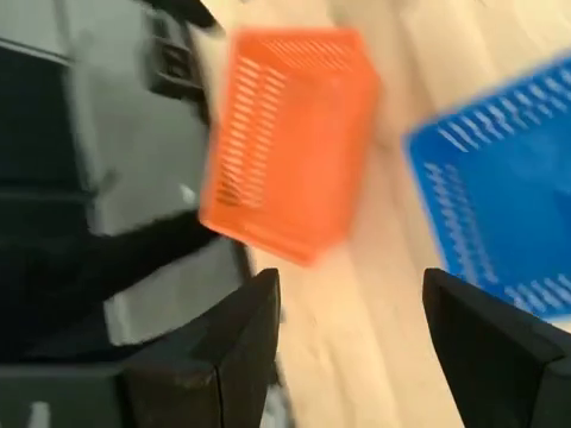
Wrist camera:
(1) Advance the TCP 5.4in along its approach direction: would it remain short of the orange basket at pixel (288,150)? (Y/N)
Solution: Y
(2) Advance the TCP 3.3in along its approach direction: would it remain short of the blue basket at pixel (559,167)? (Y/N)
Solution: Y
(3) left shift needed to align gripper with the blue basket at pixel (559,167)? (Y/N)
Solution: N
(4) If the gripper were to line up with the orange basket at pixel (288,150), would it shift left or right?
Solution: left
